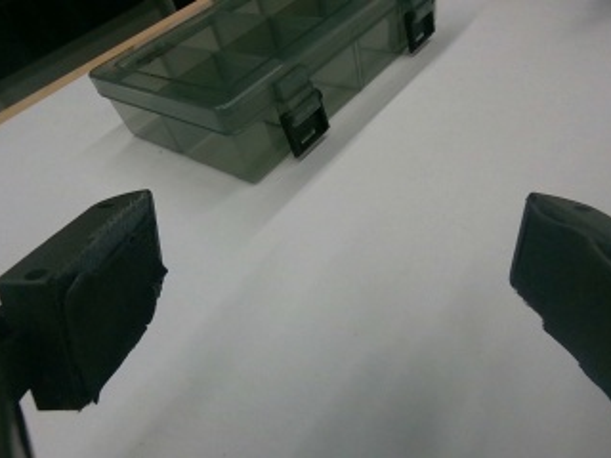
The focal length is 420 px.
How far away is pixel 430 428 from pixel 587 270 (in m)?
0.067

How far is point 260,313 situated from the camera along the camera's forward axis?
15.8 cm

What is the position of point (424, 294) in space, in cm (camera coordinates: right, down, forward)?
(4.3, 2.4, 14.7)

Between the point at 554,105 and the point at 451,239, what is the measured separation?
10.1cm

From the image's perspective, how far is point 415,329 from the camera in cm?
13.9

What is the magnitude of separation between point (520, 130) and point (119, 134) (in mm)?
252

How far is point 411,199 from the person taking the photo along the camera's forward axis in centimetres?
18.2

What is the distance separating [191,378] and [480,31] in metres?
0.273

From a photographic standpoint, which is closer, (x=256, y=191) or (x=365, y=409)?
(x=365, y=409)

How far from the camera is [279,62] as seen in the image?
0.657 ft

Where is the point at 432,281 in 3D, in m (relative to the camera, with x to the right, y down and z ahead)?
(0.046, 0.019, 0.151)

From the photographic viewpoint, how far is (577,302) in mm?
79

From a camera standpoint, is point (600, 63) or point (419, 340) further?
point (600, 63)

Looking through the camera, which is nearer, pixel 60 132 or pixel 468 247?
pixel 468 247

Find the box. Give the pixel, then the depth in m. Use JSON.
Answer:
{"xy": [228, 86], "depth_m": 0.194}

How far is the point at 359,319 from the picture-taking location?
147 millimetres

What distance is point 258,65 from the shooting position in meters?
0.201

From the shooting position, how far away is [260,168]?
21.2 cm
